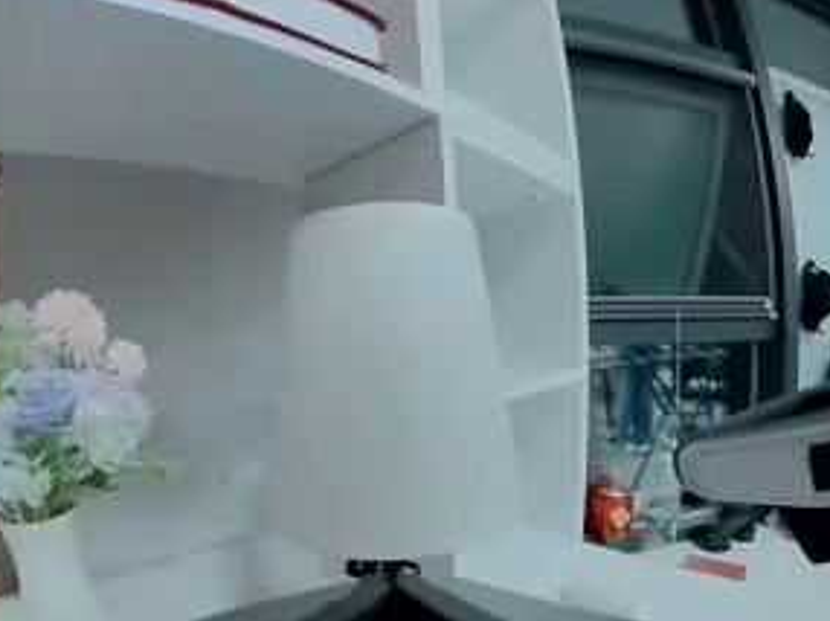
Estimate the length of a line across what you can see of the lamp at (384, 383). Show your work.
Physical size: about 11.5 cm
Edge pixels: (282, 383), (503, 383)
Size in the image = 503 - 282 = 221 px
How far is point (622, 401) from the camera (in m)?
1.388
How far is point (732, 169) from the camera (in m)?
1.213
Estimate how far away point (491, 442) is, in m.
0.215
